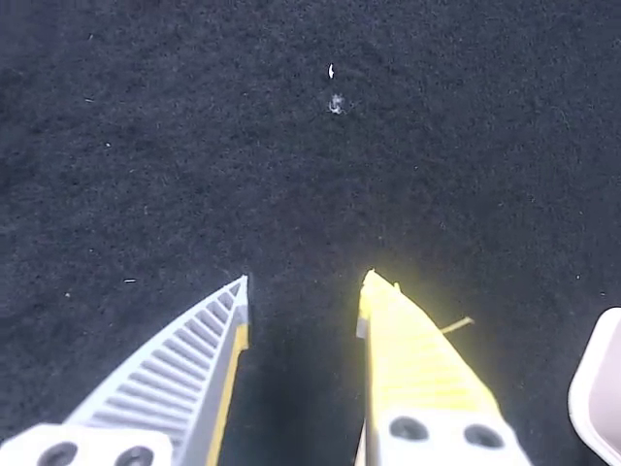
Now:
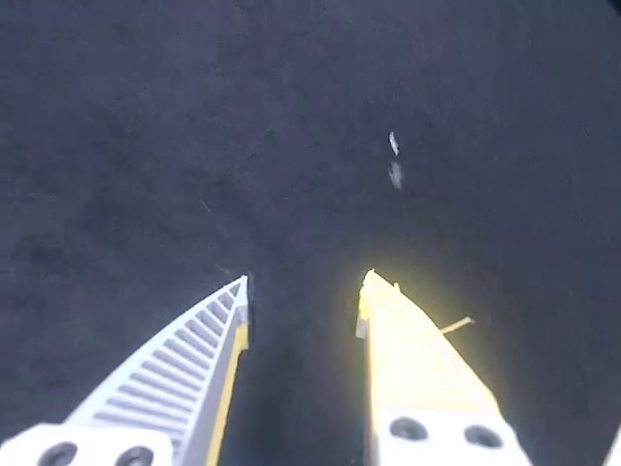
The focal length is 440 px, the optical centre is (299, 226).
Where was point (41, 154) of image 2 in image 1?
out of view
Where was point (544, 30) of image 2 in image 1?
out of view
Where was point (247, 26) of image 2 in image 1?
out of view
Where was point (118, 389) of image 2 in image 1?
on the gripper
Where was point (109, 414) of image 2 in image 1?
on the gripper
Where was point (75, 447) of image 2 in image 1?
on the gripper
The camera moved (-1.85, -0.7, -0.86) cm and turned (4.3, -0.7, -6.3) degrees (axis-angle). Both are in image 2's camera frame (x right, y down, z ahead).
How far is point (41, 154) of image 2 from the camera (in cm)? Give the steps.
Same point in image 1: out of view, so can't triangulate
Estimated depth: about 15.8 cm
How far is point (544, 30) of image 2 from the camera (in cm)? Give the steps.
Same point in image 1: out of view, so can't triangulate
Estimated depth: about 28.7 cm
